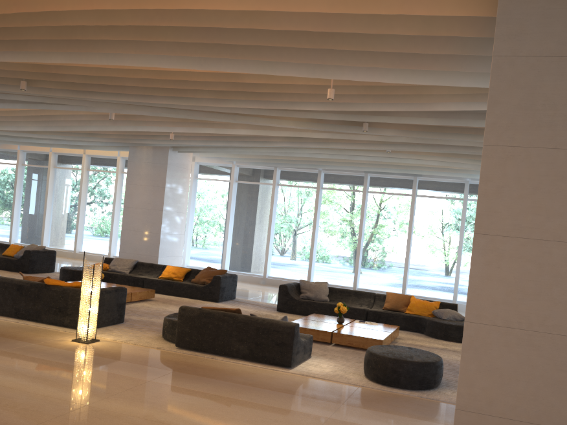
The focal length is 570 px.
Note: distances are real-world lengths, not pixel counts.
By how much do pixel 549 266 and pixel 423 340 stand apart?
6542 mm

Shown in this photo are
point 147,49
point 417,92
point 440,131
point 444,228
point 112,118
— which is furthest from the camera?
point 444,228

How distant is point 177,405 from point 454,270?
11.5m

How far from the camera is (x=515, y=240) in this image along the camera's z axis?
388 centimetres

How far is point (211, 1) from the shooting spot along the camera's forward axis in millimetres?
5757

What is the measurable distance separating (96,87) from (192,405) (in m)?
5.68

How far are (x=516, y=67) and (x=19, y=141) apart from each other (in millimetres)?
16619

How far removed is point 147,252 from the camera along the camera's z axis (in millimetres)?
15636

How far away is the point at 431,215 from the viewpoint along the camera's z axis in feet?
51.4

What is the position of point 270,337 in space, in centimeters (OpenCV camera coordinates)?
(-17, 158, 719)

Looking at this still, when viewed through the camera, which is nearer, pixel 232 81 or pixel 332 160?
pixel 232 81

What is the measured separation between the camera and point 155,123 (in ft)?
39.8

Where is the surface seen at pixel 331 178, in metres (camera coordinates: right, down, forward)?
(1.39, -1.00, 16.72)

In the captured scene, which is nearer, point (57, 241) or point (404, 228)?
point (404, 228)

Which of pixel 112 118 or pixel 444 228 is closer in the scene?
pixel 112 118

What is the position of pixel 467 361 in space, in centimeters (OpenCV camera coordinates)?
(129, 105, 394)

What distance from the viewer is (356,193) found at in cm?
1644

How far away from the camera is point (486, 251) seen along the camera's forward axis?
3947 mm

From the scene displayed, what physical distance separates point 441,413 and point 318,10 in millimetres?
4246

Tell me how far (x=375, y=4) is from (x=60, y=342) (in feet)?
18.4

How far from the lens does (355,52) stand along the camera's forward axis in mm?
6235

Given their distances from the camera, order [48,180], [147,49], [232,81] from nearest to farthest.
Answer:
1. [147,49]
2. [232,81]
3. [48,180]

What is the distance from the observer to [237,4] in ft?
18.7
